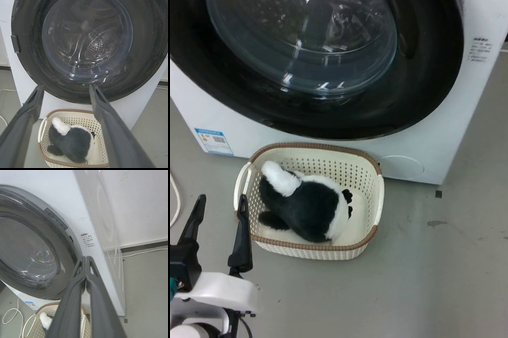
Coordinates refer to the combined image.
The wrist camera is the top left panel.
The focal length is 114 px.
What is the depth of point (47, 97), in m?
0.550
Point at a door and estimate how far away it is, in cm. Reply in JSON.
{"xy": [150, 46], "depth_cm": 32.4}
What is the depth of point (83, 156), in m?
0.441
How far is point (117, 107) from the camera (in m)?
0.518
